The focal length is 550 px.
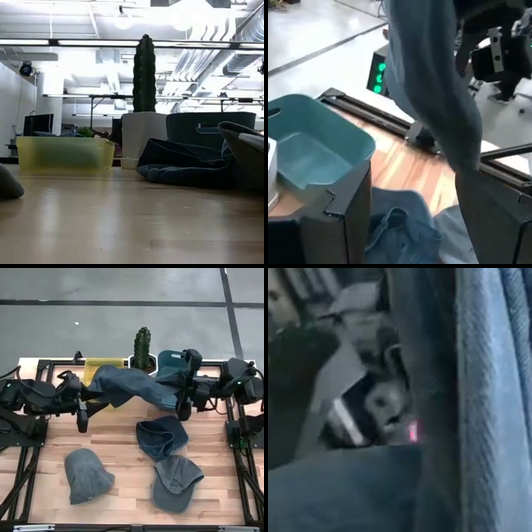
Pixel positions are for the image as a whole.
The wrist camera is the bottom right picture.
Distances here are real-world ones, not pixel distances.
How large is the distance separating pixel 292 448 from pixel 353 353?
67 mm

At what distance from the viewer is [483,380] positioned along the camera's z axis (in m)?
0.08

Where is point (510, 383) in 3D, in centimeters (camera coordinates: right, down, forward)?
(1.8, -0.2, 8.6)

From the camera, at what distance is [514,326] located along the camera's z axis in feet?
0.32

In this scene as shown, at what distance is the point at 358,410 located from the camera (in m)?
0.32

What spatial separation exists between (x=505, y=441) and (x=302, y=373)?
20.4 centimetres

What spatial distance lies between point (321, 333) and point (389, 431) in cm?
7.6

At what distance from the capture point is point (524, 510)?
0.07 m

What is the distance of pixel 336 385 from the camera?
285 mm

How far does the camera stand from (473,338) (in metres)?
0.09

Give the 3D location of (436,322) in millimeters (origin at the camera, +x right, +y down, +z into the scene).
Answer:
(7, -14, 104)

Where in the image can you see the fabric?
(527, 416)

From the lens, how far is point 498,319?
90 mm

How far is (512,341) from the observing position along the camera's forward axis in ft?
0.31
